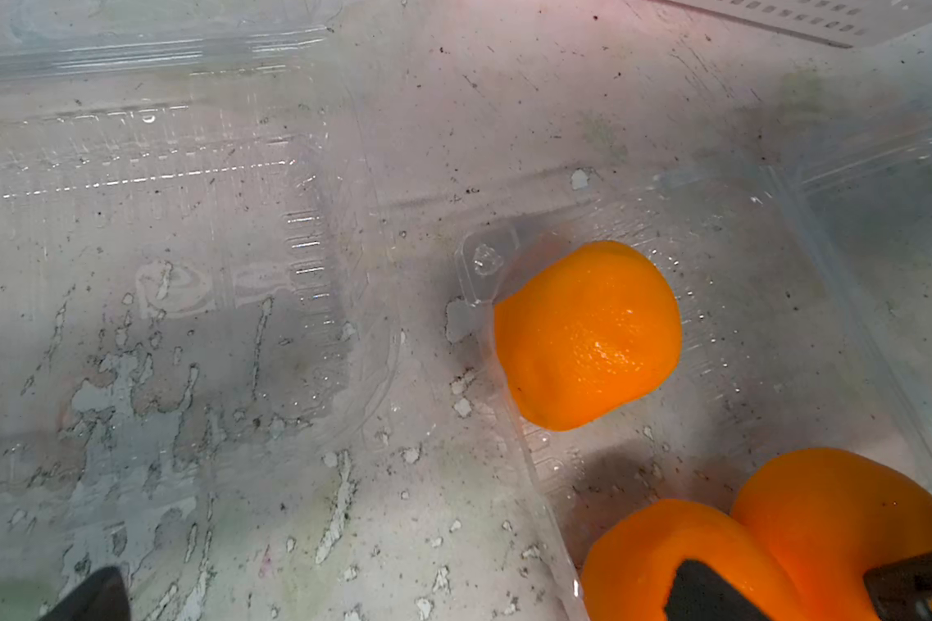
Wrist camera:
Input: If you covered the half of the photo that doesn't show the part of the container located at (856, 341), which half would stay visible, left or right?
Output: right
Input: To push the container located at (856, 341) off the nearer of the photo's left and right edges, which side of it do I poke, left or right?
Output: left
